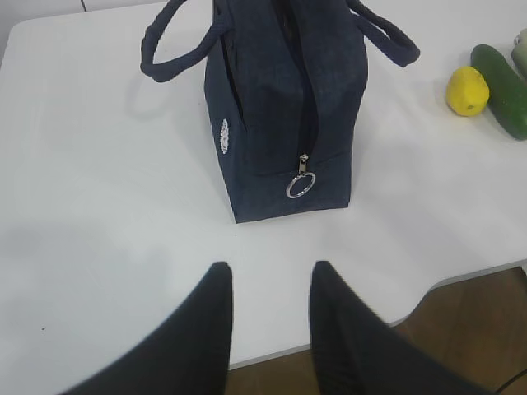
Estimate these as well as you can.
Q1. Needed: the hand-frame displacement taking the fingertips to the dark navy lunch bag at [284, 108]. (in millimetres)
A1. I'd say 12 mm right, 20 mm up and 206 mm forward.

